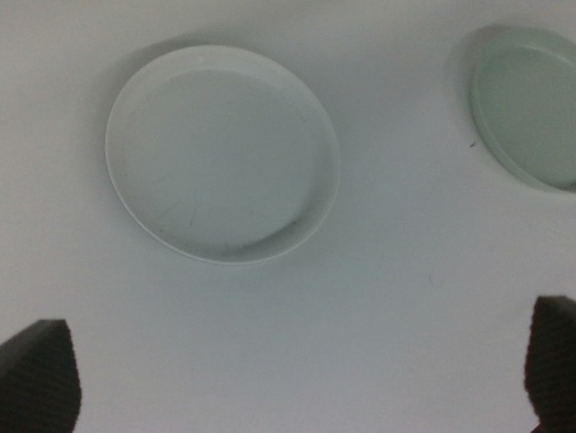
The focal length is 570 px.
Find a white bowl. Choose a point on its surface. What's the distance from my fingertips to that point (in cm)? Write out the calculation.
Where the fingertips would meet: pixel (300, 351), depth ≈ 11.9 cm
White bowl: pixel (221, 154), depth ≈ 47.4 cm
Ahead = object depth - fingertip depth = 47.4 - 11.9 = 35.5 cm
Right of the fingertips ≈ -5.4 cm
Down from the fingertips ≈ -7.7 cm
Distance = sqrt(ahead^2 + right^2 + down^2) = sqrt(35.5^2 + (-5.4)^2 + (-7.7)^2) = 36.7 cm
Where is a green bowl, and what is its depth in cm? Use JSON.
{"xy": [549, 110], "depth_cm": 59.8}
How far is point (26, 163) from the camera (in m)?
0.427
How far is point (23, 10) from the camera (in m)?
0.473
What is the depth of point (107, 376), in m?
0.396
